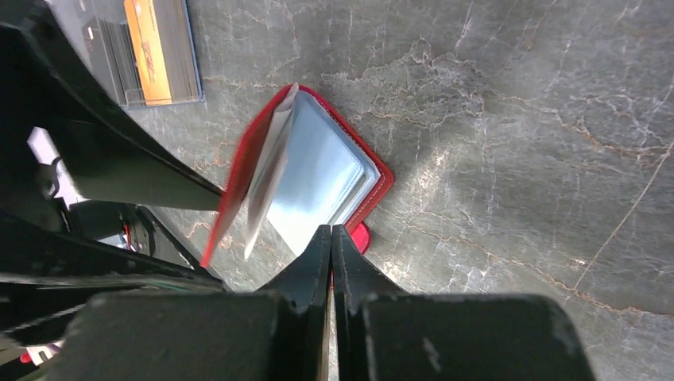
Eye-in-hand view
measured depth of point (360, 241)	21.3 cm
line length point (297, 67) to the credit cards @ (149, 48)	14.8 cm
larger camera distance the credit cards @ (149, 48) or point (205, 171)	point (205, 171)
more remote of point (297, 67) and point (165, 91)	point (165, 91)
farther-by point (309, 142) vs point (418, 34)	4.4 cm
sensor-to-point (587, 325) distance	14.2 cm
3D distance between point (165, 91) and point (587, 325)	31.4 cm
